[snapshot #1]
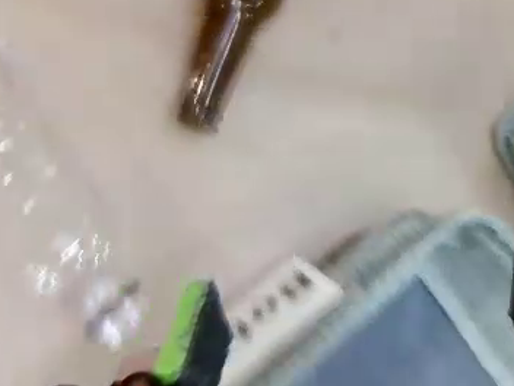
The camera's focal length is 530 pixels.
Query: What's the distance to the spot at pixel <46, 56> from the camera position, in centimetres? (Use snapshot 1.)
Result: around 33.0 centimeters
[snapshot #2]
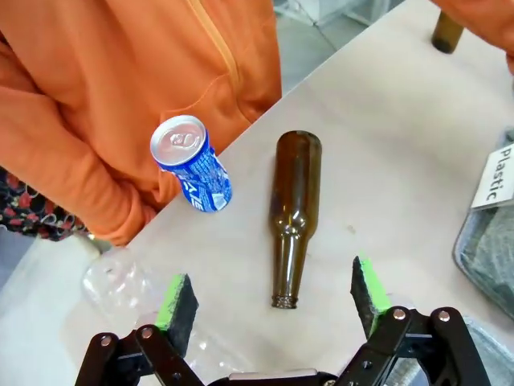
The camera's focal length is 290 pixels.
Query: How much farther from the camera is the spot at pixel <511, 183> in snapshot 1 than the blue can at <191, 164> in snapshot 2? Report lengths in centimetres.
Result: 11.8 centimeters
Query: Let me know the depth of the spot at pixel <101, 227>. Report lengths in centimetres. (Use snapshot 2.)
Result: around 34.8 centimeters
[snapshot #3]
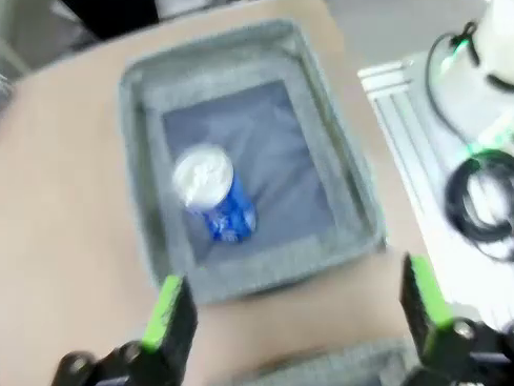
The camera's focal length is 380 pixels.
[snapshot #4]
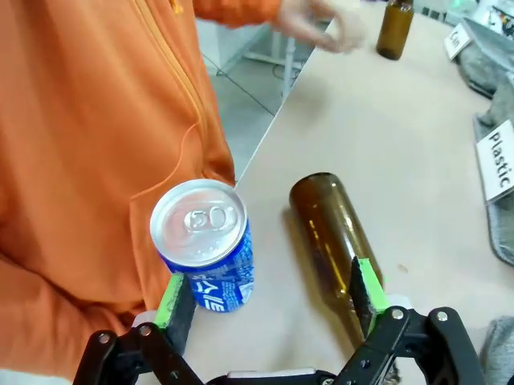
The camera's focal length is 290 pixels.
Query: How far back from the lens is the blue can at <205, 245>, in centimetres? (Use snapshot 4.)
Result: around 14.3 centimeters
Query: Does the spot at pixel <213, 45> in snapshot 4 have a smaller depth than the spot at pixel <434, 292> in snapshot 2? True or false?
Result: false
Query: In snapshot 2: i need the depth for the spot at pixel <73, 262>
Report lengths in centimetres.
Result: around 113.4 centimeters
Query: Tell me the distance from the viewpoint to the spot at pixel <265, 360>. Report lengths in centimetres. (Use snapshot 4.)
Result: around 21.9 centimeters
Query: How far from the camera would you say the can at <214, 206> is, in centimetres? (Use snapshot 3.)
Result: around 30.3 centimeters
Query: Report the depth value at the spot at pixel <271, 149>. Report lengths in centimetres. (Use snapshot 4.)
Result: around 34.6 centimeters
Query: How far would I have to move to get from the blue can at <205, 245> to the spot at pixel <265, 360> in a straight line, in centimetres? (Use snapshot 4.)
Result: around 14.1 centimeters
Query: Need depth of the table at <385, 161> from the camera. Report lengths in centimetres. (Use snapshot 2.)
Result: around 35.5 centimeters
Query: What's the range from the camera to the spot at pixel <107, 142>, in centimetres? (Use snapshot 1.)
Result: around 33.1 centimeters
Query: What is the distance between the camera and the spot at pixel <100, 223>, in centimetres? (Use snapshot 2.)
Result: around 34.2 centimeters
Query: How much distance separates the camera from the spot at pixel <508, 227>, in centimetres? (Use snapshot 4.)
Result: around 25.4 centimeters
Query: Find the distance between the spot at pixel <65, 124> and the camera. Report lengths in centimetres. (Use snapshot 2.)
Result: around 26.4 centimeters
